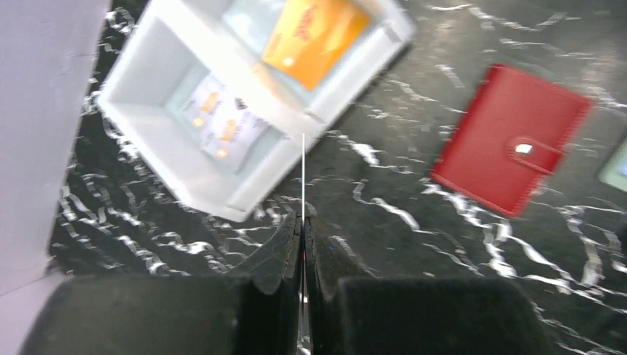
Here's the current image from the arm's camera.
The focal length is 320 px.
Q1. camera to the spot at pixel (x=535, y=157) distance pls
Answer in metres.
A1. ~0.247 metres

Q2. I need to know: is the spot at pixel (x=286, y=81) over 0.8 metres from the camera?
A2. nope

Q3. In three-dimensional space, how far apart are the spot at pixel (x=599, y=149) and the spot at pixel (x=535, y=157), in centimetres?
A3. ~5.5 centimetres

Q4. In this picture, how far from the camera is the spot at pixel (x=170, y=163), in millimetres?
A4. ~310 millimetres

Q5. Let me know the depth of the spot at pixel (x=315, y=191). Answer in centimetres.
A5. ~33.4 centimetres

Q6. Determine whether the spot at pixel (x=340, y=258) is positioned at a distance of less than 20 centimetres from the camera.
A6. yep

